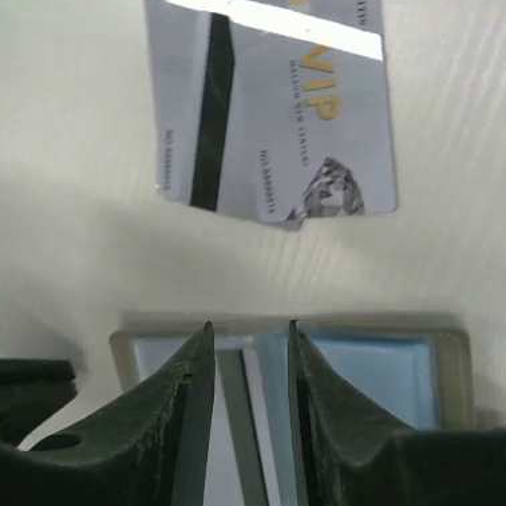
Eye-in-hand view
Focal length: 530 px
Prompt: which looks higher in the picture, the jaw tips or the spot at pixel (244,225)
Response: The spot at pixel (244,225).

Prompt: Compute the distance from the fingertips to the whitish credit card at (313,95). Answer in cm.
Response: 9.7 cm.

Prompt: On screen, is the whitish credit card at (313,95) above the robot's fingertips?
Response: Yes.

